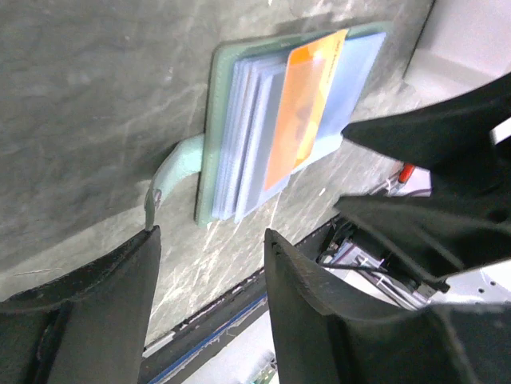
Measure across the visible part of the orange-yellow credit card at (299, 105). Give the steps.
True size ≈ 8.5 cm
Opposite edges: (277, 182), (319, 38)
Size in pixels = √((319 − 277)² + (182 − 38)²) = 150 px
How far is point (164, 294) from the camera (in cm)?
23.1
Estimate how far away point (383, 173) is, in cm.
53.0
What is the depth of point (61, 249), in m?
0.142
